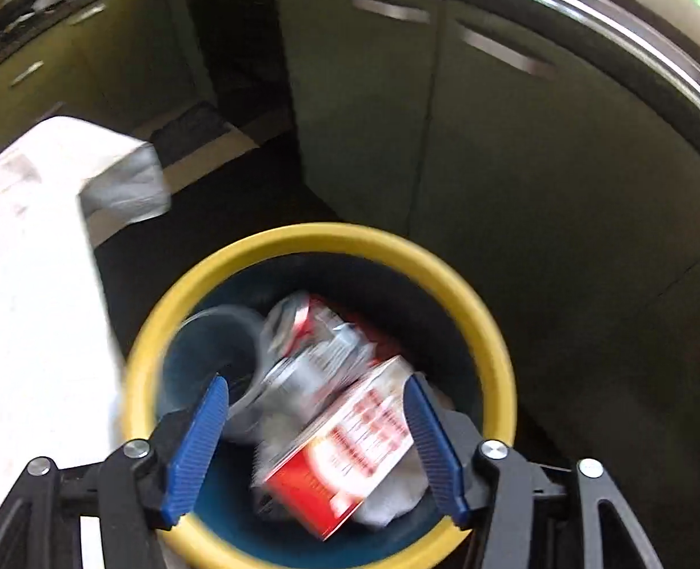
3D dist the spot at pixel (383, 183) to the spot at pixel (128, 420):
63.4 cm.
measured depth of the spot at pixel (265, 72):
76.8 cm.
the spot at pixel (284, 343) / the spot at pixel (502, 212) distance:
40.0 cm.
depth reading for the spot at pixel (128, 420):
16.4 cm.
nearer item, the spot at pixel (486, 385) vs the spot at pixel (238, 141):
The spot at pixel (486, 385).
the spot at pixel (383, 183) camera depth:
69.7 cm.
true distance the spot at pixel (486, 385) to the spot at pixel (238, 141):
131.8 cm.
